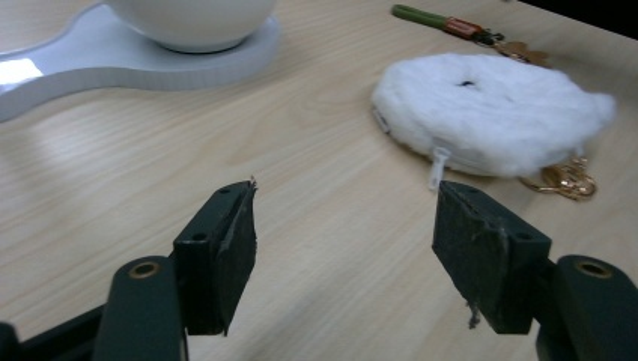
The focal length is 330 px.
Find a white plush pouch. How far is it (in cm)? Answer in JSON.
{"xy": [488, 112], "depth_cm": 20.0}
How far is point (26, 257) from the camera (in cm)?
13.7
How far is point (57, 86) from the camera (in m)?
0.212
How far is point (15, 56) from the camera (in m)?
0.218
